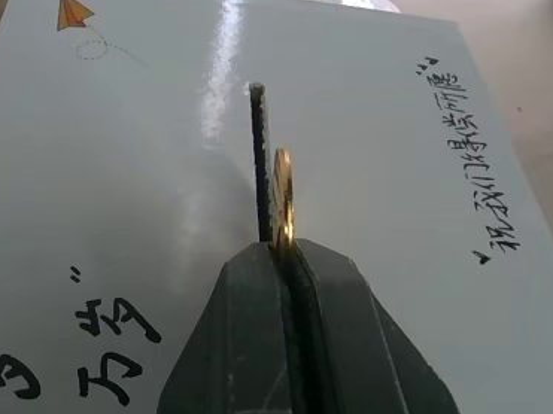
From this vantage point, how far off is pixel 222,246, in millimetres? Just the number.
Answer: 109
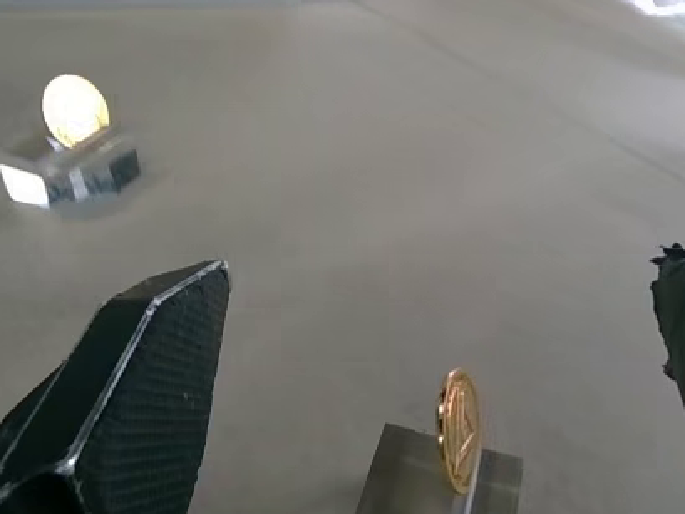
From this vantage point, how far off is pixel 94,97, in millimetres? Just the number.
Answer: 221
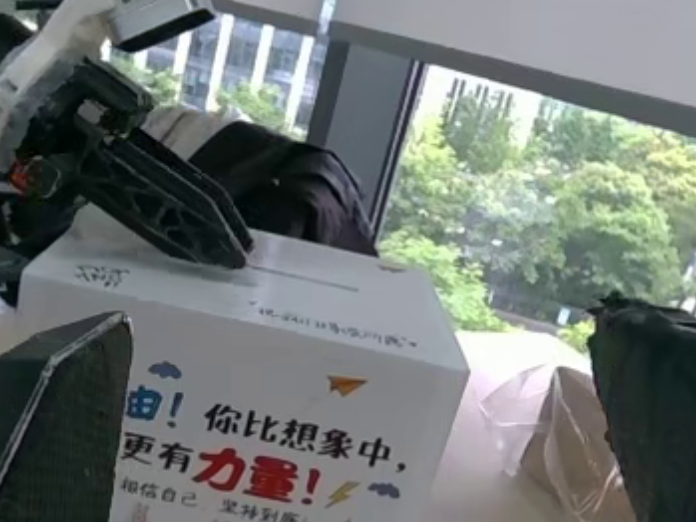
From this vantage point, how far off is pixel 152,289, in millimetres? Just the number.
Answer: 296
